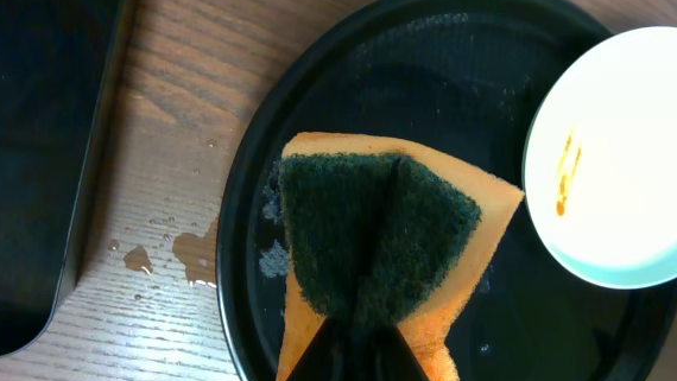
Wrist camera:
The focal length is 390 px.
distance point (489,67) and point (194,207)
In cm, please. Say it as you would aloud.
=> twenty-two centimetres
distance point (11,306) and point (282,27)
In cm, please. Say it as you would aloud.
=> twenty-two centimetres
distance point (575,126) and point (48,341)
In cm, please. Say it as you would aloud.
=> thirty-seven centimetres
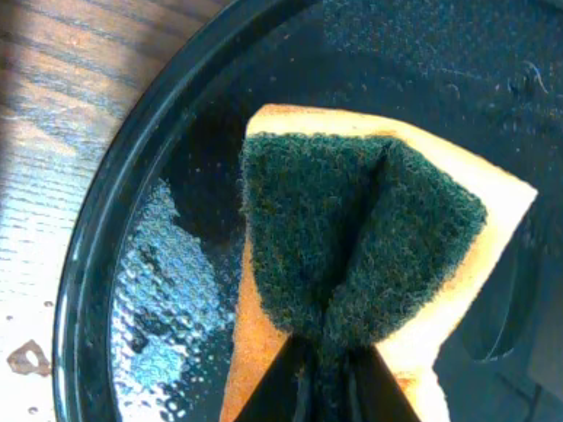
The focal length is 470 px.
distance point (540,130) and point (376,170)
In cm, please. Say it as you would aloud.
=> eighteen centimetres
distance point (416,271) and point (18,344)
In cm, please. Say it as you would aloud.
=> seventeen centimetres
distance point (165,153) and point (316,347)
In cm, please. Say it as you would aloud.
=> twelve centimetres
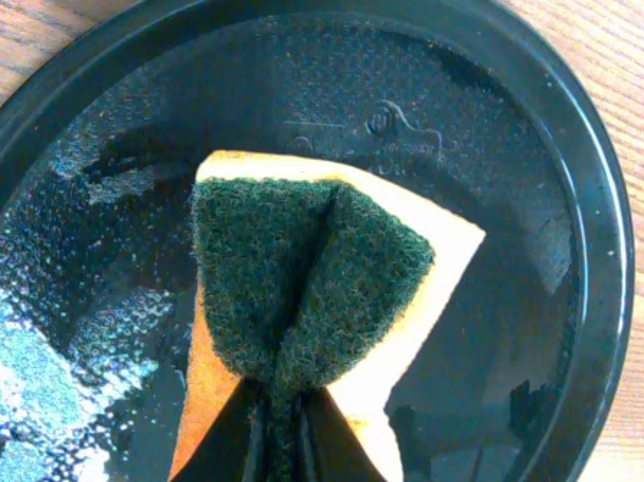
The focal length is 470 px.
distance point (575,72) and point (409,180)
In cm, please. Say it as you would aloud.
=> twelve centimetres
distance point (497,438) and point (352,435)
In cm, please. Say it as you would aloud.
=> twenty-six centimetres
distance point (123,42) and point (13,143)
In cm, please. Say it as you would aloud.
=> five centimetres
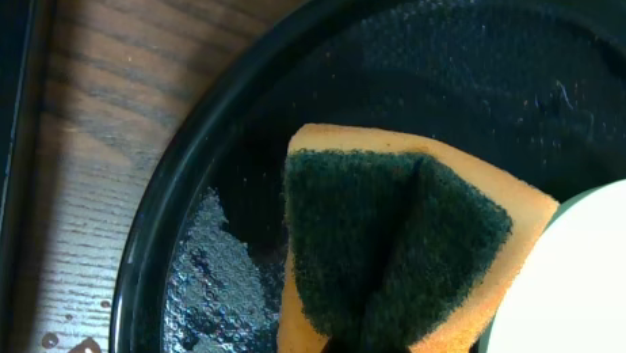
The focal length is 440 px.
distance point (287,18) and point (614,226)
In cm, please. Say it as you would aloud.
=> twenty-one centimetres
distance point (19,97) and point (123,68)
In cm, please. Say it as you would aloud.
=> four centimetres
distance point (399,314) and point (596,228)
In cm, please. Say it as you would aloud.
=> twenty-one centimetres
